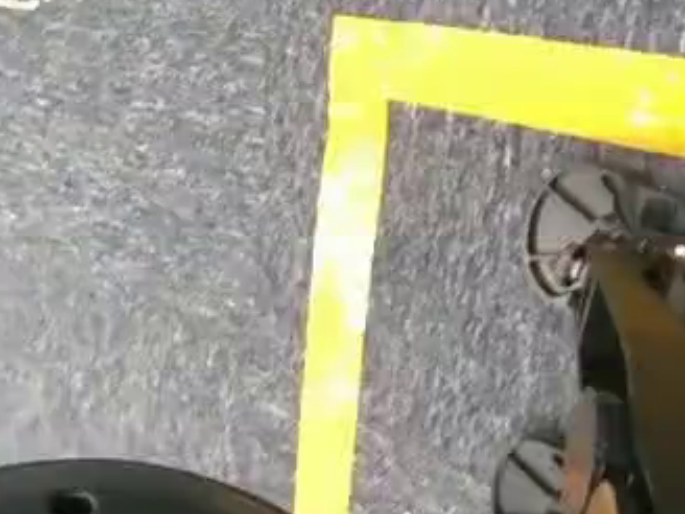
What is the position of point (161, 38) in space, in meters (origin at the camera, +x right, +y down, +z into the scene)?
(-0.143, -0.172, 0.683)

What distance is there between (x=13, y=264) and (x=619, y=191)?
1.912 ft

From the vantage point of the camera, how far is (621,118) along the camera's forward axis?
51.9 cm

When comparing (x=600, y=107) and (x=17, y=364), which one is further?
(x=17, y=364)

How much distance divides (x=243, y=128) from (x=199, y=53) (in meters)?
0.069

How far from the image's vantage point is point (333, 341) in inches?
26.33

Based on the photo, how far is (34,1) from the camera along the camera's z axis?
75.1cm

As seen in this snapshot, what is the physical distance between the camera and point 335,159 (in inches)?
24.69

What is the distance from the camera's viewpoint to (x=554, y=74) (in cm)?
53.2

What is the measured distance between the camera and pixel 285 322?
0.687 metres

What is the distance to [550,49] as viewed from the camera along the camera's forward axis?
1.739ft

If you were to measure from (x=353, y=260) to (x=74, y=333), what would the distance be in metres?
0.329

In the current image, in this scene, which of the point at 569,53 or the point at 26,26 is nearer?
the point at 569,53

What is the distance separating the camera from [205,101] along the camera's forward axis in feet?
2.219

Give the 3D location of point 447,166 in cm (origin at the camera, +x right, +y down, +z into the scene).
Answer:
(6.5, -5.9, 58.3)

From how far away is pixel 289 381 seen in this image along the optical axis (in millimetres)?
700

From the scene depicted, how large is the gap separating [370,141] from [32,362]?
462mm

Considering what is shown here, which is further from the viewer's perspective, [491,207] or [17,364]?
[17,364]

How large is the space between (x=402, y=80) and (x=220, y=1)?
0.160 metres

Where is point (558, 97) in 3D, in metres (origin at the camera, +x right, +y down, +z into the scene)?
(0.124, -0.094, 0.535)

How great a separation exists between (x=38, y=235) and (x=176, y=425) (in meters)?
0.223
